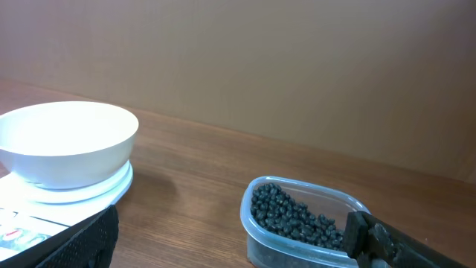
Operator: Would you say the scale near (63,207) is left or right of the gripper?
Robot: For the scale near (63,207), it's left.
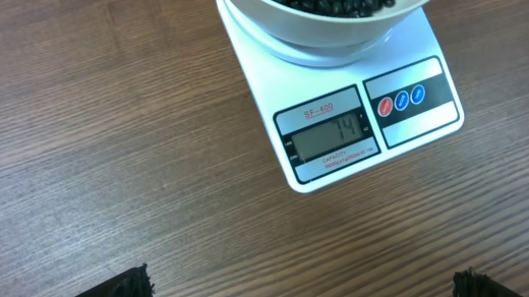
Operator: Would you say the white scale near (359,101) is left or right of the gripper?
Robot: For the white scale near (359,101), it's right.
